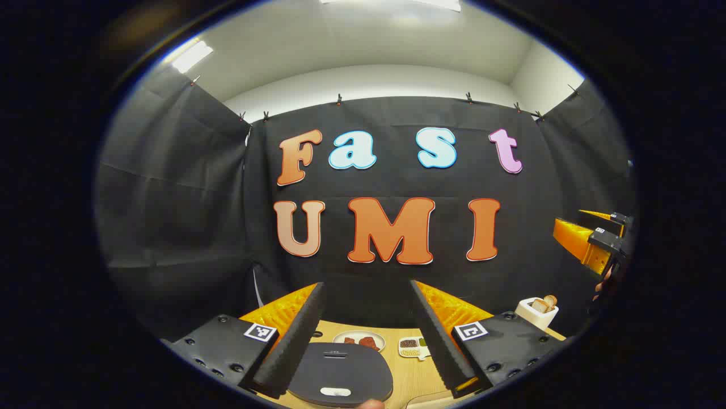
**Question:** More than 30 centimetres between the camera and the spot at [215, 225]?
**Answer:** yes

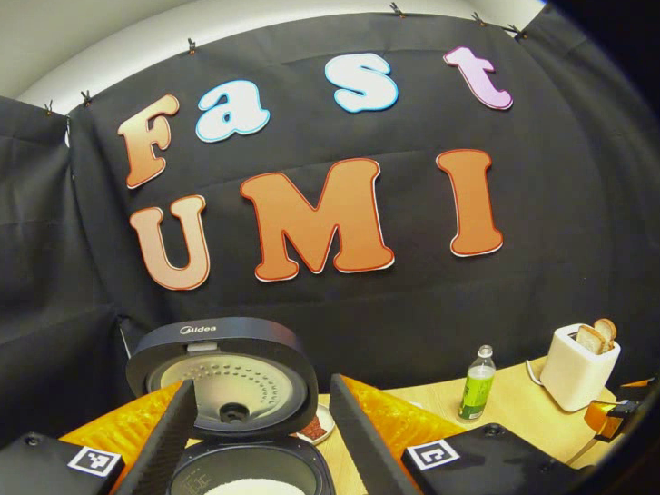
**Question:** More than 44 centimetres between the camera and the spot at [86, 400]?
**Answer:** yes

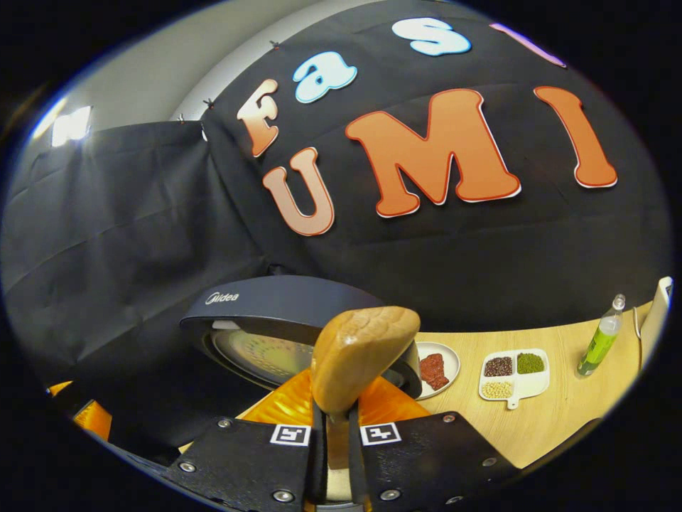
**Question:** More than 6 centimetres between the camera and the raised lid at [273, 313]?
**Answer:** yes

